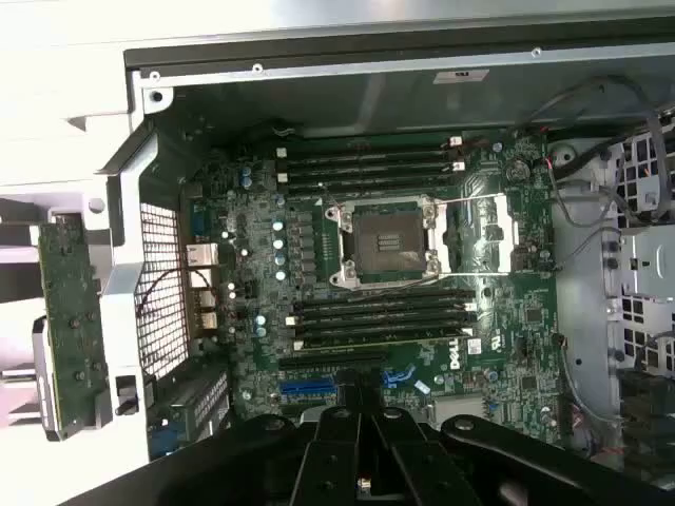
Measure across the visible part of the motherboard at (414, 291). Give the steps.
True size ≈ 30.6 cm
Opposite edges: (195, 302), (554, 285)
Size in the image = √((554 − 195)² + (302 − 285)²) = 359 px
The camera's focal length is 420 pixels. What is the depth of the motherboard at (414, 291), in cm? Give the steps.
Distance from the camera = focal length × true size ÷ size in the image = 420 × 30.6 ÷ 359 = 35.8 cm
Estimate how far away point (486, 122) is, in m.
0.34
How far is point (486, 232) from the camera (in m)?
0.35
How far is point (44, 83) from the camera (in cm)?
20.0
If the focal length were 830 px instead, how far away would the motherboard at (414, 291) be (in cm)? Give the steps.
Distance from the camera = focal length × true size ÷ size in the image = 830 × 30.6 ÷ 359 = 70.7 cm
